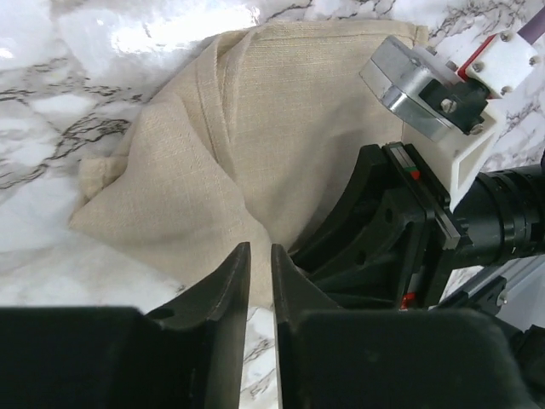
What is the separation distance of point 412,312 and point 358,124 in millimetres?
230

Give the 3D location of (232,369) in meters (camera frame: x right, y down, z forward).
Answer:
(-0.011, 0.043, 0.089)

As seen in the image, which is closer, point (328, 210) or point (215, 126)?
point (215, 126)

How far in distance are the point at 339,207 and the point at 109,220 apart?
0.435ft

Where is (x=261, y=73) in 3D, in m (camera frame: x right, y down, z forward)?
(-0.008, -0.078, 0.193)

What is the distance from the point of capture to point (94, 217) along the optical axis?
6.18 inches

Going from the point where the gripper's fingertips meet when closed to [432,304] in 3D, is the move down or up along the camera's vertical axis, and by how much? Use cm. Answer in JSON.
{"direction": "down", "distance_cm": 3.9}

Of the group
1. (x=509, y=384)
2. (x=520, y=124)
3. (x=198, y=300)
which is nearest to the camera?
(x=509, y=384)

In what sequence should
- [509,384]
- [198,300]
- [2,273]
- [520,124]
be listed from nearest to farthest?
1. [509,384]
2. [198,300]
3. [2,273]
4. [520,124]

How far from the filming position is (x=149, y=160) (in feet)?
0.510

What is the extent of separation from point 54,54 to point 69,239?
0.086 meters

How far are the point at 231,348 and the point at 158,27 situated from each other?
0.495 ft

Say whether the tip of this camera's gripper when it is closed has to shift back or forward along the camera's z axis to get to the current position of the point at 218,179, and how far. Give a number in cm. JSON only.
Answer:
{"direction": "forward", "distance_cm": 2.4}

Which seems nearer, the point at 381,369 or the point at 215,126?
the point at 381,369

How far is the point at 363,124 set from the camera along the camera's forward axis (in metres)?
0.249

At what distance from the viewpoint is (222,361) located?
0.245 ft

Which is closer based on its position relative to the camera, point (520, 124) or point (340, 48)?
point (340, 48)

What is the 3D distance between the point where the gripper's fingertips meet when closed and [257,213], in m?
0.078

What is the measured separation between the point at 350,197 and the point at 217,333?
15.1 centimetres

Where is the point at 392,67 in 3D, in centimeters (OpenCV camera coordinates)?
(5.1, -6.1, 14.3)

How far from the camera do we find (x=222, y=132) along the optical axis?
0.179m

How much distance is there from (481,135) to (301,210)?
5.06 inches

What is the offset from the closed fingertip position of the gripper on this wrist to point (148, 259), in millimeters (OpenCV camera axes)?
(-62, 9, 30)

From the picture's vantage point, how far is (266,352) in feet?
0.902

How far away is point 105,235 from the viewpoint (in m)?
0.162

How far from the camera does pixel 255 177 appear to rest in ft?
0.707

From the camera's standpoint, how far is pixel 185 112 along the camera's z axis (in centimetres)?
16.5
